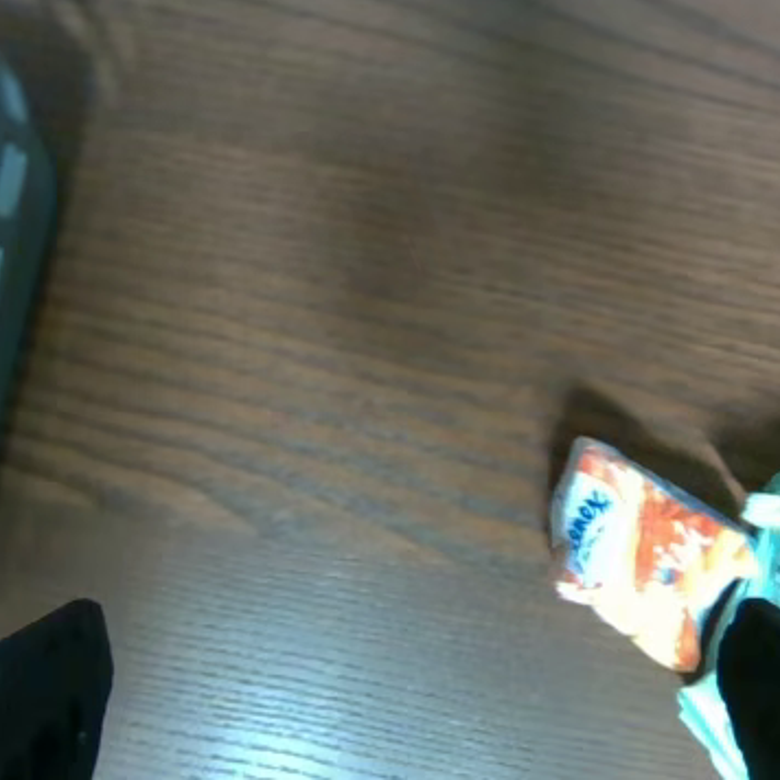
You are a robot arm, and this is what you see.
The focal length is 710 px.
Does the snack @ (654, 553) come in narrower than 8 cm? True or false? true
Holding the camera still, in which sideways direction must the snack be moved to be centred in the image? left
